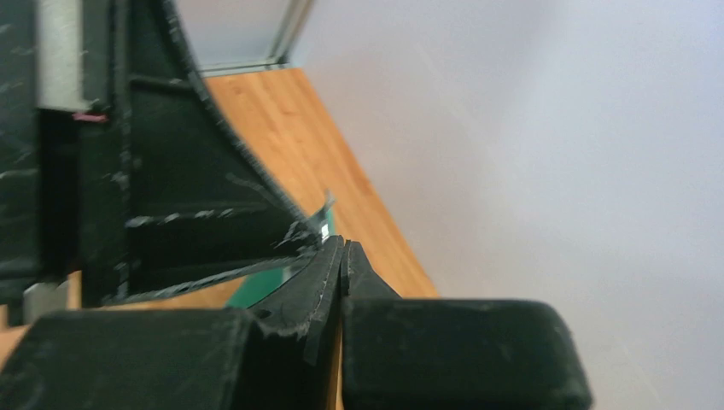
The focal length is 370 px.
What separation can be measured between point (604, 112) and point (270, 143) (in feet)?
1.528

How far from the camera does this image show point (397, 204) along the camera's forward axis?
651 mm

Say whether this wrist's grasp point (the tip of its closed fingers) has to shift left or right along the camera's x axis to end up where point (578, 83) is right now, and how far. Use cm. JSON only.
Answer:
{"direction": "right", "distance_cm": 24.6}

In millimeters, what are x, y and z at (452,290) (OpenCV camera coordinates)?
(159, 149, 620)

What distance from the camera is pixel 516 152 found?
46.9cm

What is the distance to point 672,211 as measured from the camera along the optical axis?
14.63 inches

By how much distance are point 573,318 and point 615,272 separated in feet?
0.302

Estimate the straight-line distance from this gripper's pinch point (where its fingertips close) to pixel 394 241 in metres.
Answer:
0.506

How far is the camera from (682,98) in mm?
342

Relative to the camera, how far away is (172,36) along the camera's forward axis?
95mm

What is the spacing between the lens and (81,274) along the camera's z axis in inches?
3.59

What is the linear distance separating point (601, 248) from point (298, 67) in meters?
0.598

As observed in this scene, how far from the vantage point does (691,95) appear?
0.337 m

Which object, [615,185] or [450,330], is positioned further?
[615,185]

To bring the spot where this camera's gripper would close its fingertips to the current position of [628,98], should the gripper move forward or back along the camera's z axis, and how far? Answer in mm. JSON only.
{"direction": "forward", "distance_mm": 220}

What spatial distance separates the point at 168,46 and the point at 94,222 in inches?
1.95

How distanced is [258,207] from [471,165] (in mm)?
439

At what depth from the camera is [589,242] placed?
1.438 ft

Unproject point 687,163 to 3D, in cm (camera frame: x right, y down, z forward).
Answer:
(32.1, -3.8, 35.3)

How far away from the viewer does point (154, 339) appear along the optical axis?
3.2 cm

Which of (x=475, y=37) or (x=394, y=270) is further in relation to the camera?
(x=394, y=270)

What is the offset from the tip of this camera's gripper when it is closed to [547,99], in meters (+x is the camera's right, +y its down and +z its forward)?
(0.226, -0.138, 0.274)

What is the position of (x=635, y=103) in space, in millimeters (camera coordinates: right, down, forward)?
(281, -100, 366)

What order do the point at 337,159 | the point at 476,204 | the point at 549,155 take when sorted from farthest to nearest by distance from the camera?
the point at 337,159 > the point at 476,204 > the point at 549,155

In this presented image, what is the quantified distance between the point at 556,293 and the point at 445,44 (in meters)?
0.366

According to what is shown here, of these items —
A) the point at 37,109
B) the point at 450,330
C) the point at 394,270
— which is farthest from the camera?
the point at 394,270

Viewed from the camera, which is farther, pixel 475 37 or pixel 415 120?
pixel 415 120
